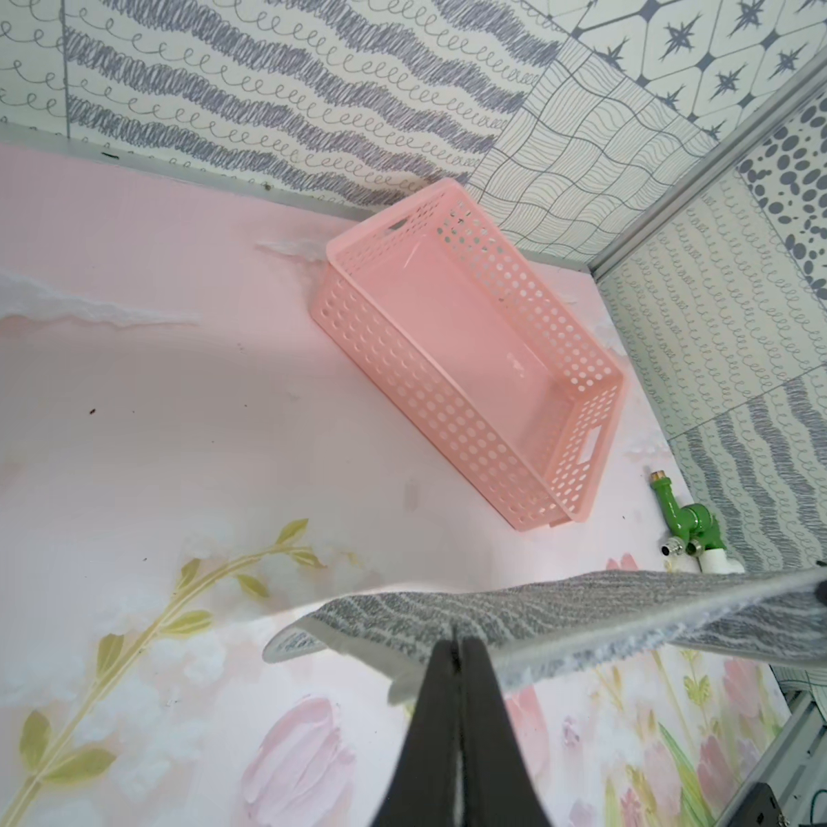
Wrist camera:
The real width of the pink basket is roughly 34.1 cm.
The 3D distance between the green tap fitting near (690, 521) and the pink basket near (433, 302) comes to 45.4 cm.
